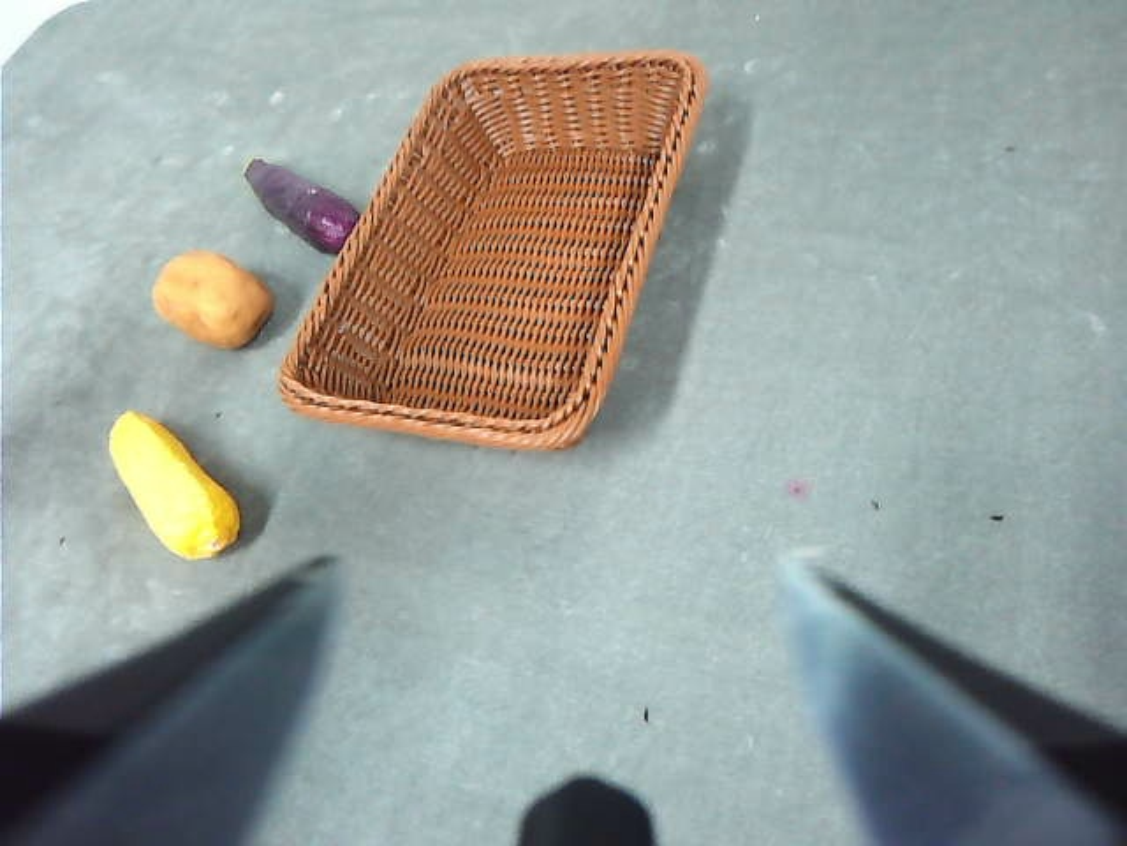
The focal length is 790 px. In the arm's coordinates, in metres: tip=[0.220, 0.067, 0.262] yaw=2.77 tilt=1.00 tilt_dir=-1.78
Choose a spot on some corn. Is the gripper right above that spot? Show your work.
Corn: at (173, 485)
Where the gripper would land: (714, 819)
Offset right in the picture ≈ -0.284 m
Offset up in the picture ≈ 0.173 m
Picture right, in the arm's axes = (cos(yaw), sin(yaw)) = (cos(2.77), sin(2.77)) = (-0.932, 0.363)
Picture up, in the arm's axes = (-sin(yaw), cos(yaw)) = (-0.363, -0.932)
Move = offset right × picture right + offset up × picture up = -0.284 × (-0.932, 0.363) + 0.173 × (-0.363, -0.932) = (0.202, -0.264) m
New position = tip + move = (0.220, 0.067) + (0.202, -0.264) = (0.422, -0.197) m
Length of the move = √(0.202² + (-0.264)²) = 0.332 m
Lined up (within 0.02 m)? 0.332 ≥ 0.02, so no
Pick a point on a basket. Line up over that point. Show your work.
Basket: at (502, 247)
Where the gripper would land: (714, 819)
Offset right in the picture ≈ -0.104 m
Offset up in the picture ≈ 0.338 m
Picture right, in the arm's axes = (cos(yaw), sin(yaw)) = (cos(2.77), sin(2.77)) = (-0.932, 0.363)
Picture up, in the arm's axes = (-sin(yaw), cos(yaw)) = (-0.363, -0.932)
Move = offset right × picture right + offset up × picture up = -0.104 × (-0.932, 0.363) + 0.338 × (-0.363, -0.932) = (-0.026, -0.353) m
New position = tip + move = (0.220, 0.067) + (-0.026, -0.353) = (0.194, -0.286) m
Length of the move = √((-0.026)² + (-0.353)²) = 0.354 m
Lined up before the move (within 0.02 m)? 0.354 ≥ 0.02, so no
